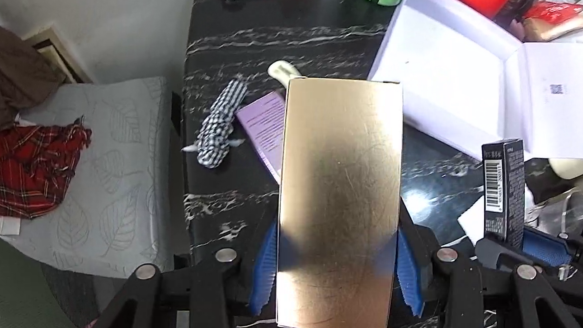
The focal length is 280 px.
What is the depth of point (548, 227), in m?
0.210
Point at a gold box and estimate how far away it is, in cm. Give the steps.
Location: (339, 199)
Edges: (279, 197), (399, 196)
Span in pixels = √((399 - 279)² + (197 - 196)²) = 120 px
Real span ≈ 4.3 cm
Depth = focal length × real span / span in pixels = 280 × 4.3 / 120 = 10.0 cm
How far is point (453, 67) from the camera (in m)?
0.381
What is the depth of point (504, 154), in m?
0.135
